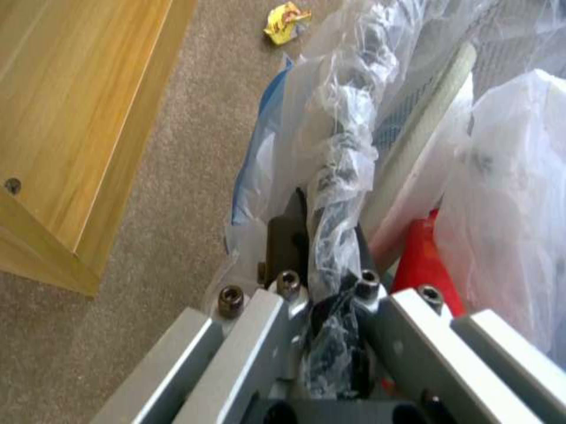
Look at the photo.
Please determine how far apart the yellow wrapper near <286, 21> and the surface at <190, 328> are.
604 millimeters
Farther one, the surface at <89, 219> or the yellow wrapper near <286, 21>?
The yellow wrapper near <286, 21>
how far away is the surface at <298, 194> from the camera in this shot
125 millimeters
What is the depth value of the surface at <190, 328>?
83 millimeters
